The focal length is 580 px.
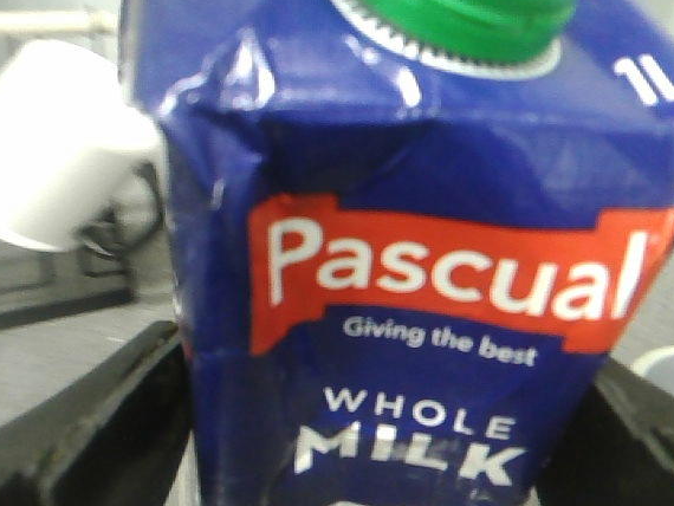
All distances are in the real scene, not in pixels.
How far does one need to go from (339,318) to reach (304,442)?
0.082 ft

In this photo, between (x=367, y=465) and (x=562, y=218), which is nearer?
(x=562, y=218)

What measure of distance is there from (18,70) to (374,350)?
0.307 metres

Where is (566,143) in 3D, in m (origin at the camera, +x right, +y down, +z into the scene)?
(0.022, -0.010, 0.054)

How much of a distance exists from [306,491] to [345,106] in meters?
0.064

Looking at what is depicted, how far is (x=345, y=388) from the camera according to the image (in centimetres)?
7.7

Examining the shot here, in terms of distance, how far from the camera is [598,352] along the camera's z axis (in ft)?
0.235

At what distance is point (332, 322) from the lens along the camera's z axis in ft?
0.227

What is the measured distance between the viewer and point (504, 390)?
75mm

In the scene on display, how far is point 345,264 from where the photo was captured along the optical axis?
6.3cm

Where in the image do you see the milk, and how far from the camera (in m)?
(432, 323), 0.069 m

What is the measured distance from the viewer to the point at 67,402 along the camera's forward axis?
0.251 feet

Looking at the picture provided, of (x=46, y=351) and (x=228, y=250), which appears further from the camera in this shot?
(x=46, y=351)

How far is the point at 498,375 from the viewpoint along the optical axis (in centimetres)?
7.4

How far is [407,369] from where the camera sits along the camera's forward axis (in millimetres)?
74

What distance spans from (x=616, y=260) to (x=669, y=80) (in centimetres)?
1.9

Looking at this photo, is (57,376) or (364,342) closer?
(364,342)

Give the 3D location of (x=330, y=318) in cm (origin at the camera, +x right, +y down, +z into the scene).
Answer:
(-0.1, 0.8, 6.9)
